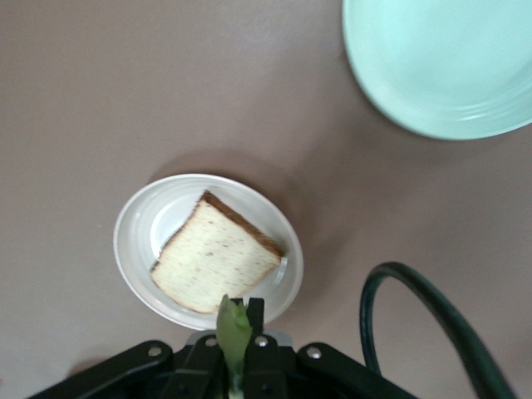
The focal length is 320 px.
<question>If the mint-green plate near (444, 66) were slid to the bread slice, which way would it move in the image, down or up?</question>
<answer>down</answer>
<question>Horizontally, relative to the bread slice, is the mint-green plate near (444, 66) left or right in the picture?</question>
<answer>right</answer>
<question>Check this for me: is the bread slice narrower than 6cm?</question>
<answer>no</answer>
